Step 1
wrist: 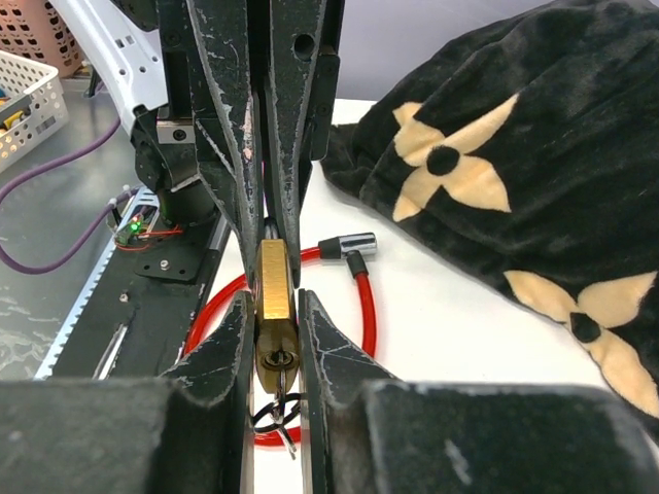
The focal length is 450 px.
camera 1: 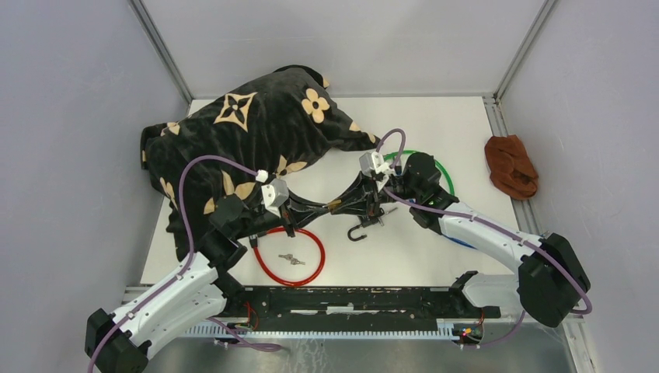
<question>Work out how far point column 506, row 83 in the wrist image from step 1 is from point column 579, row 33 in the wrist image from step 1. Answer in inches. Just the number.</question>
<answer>3.0</answer>
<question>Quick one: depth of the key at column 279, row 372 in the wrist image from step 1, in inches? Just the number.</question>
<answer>4.8</answer>
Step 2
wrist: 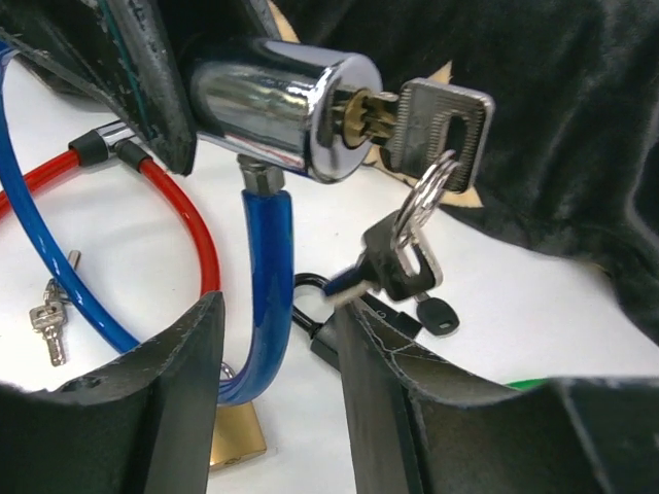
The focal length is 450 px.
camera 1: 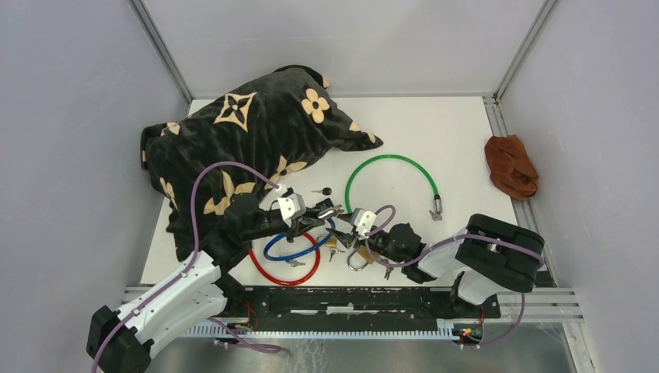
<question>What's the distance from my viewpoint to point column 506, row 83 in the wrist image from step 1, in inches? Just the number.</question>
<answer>16.4</answer>
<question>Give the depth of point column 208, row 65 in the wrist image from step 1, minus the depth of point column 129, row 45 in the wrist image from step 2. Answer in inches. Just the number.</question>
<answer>2.0</answer>
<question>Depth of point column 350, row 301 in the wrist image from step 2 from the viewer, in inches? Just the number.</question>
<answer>5.1</answer>
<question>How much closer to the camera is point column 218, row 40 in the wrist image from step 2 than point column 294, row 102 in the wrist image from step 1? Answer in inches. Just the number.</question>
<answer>2.1</answer>
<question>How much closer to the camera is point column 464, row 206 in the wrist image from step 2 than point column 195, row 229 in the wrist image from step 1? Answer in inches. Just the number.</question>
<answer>4.0</answer>
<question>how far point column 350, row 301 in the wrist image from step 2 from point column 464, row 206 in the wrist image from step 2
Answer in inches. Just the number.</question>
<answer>11.4</answer>
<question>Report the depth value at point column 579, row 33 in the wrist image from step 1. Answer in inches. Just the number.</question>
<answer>16.3</answer>
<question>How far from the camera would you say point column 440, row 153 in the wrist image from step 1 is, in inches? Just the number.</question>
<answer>17.5</answer>
